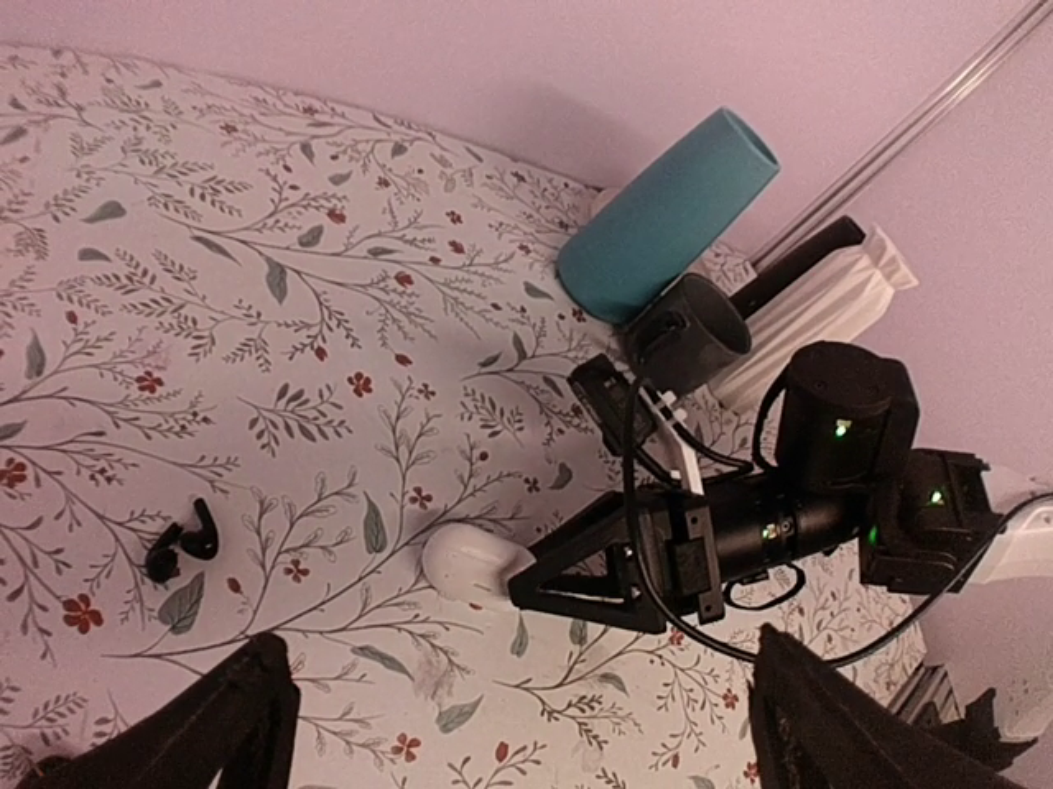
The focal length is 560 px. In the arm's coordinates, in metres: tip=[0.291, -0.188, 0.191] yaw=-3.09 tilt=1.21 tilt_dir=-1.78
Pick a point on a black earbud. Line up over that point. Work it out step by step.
Black earbud: at (199, 543)
Going straight down, the gripper lands at: (299, 713)
Gap right in the picture ≈ -0.062 m
Gap up in the picture ≈ 0.066 m
Picture right, in the arm's axes = (cos(yaw), sin(yaw)) = (cos(-3.09), sin(-3.09)) = (-0.999, -0.052)
Picture up, in the arm's axes = (-sin(yaw), cos(yaw)) = (0.052, -0.999)
Move = gap right × picture right + gap up × picture up = -0.062 × (-0.999, -0.052) + 0.066 × (0.052, -0.999) = (0.065, -0.063) m
Goal = tip + move = (0.291, -0.188) + (0.065, -0.063) = (0.356, -0.251) m
Distance to move = √(0.065² + (-0.063)²) = 0.091 m
Lined up already (within 0.02 m)? 0.091 ≥ 0.02, so no
